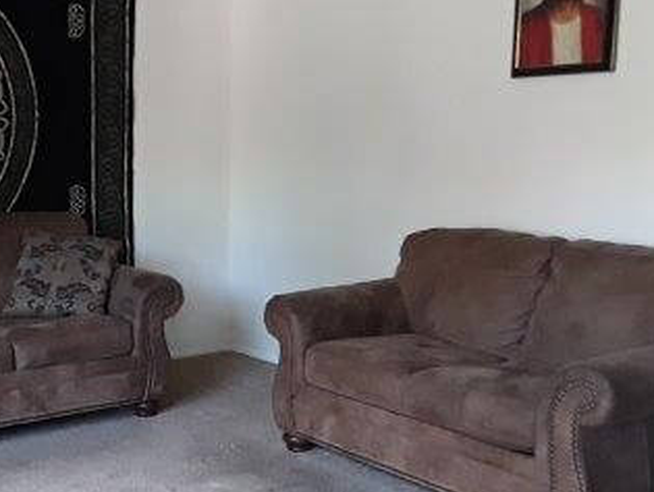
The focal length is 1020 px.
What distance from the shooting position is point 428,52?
15.3 ft

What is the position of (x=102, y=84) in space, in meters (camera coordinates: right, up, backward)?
(-1.13, 0.81, -5.13)

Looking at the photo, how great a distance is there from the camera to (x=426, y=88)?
4.68 meters

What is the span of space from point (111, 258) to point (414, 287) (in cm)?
137

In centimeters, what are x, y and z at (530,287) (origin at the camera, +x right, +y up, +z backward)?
(75, -16, -392)

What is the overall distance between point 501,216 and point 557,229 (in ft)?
0.90

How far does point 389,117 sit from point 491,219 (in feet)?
2.46

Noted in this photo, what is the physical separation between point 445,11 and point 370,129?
660 mm

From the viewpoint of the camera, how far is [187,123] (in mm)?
5546

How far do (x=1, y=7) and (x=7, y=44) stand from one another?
0.17 m

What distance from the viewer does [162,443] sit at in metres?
4.08

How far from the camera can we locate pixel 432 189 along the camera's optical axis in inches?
184

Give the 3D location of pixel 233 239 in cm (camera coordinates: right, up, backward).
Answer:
(-53, 3, -579)

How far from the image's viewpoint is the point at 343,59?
5.07 metres

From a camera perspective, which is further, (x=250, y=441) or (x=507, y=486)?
(x=250, y=441)

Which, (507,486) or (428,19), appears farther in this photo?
(428,19)

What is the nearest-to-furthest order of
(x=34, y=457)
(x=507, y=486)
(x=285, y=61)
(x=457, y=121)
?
(x=507, y=486) < (x=34, y=457) < (x=457, y=121) < (x=285, y=61)

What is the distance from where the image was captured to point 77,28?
5012 mm

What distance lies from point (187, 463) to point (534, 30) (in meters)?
2.18

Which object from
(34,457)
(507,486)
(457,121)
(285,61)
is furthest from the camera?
(285,61)

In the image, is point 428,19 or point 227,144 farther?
point 227,144

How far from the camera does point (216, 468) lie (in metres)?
3.80

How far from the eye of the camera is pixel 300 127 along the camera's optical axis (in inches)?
210
